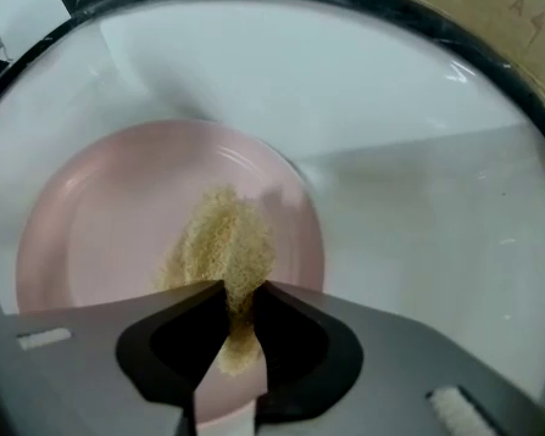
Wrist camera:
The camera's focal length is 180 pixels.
direct distance the surface at (171,29)–the surface at (390,261): 25.2 cm
measured depth of the surface at (176,214): 15.3 cm
the surface at (390,261)-the surface at (295,76) closer to camera: The surface at (295,76)
range to the surface at (232,297): 10.1 cm
estimated depth of the surface at (254,111): 14.2 cm
depth at the surface at (171,29): 9.0 cm
the surface at (149,38) distance to camera: 9.8 cm
